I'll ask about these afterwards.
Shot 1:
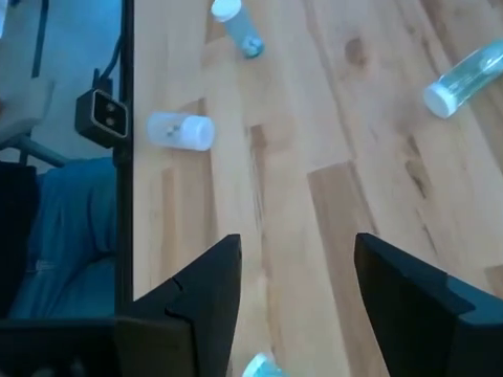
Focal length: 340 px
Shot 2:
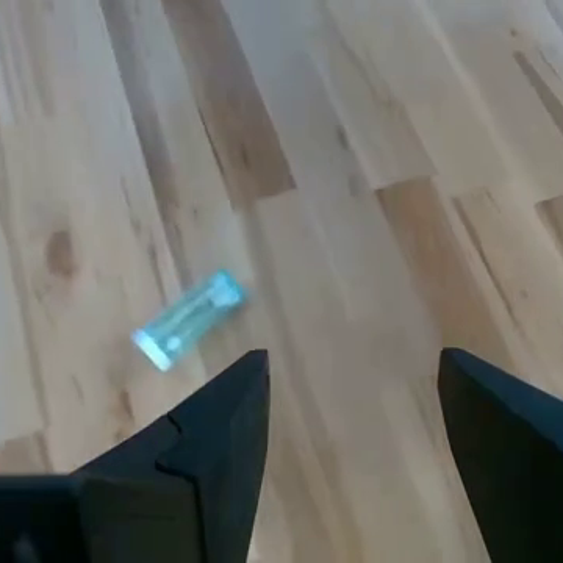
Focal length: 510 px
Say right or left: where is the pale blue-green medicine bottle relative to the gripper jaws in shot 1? Right
